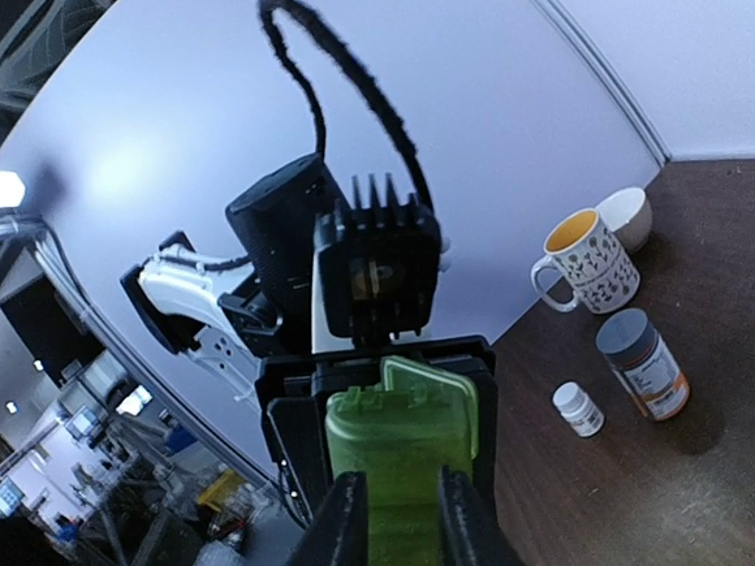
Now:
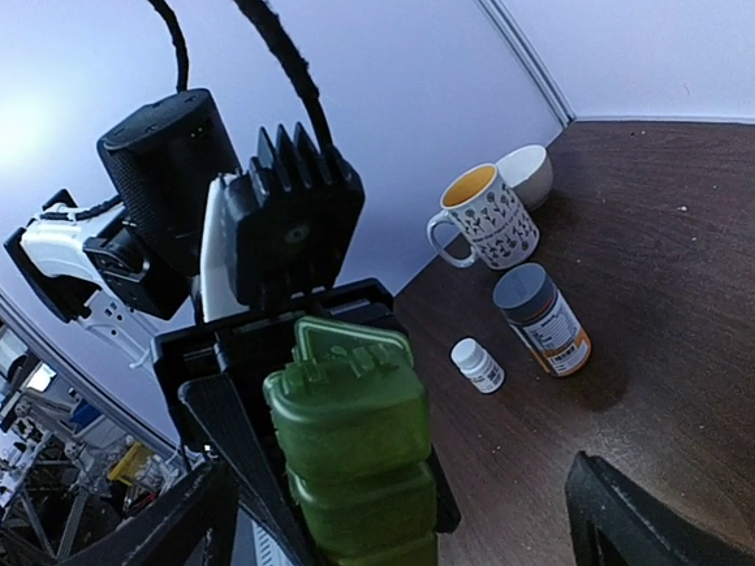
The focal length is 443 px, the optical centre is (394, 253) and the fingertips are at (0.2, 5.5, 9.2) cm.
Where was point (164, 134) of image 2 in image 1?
[281, 192]
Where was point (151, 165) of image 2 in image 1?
[270, 219]
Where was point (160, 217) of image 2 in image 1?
[280, 269]
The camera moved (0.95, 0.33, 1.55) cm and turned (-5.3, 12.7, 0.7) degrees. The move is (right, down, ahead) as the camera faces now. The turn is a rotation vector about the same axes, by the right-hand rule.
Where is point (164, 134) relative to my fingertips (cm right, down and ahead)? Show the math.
In image 1: (281, 192)
Lens distortion: too large to triangulate
Estimated depth ≈ 16.4 cm
Right of the camera ≈ -9.6 cm
Down from the camera ≈ -5.0 cm
Offset = (right, down, depth) - fingertips = (-9.6, -5.0, 16.4) - (0.2, 5.5, 9.2) = (-9.8, -10.5, 7.2) cm
Between the fingers? no
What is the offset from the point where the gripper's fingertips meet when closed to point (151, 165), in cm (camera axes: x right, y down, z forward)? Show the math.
In image 1: (270, 219)
Lens distortion: too large to triangulate
Estimated depth ≈ 16.7 cm
Right of the camera ≈ -10.4 cm
Down from the camera ≈ -3.7 cm
Offset = (right, down, depth) - fingertips = (-10.4, -3.7, 16.7) - (0.2, 5.5, 9.2) = (-10.6, -9.2, 7.5) cm
Between the fingers? no
